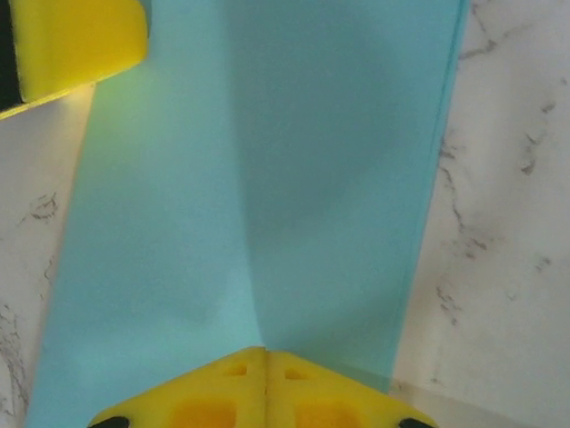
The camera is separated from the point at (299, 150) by 95 mm.
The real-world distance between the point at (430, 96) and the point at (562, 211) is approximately 30 mm.
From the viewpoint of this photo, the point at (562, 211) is 74 mm away.
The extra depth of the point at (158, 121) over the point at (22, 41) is 33 mm.
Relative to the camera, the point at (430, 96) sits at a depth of 83 mm.
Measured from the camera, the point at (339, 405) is 72 mm away.
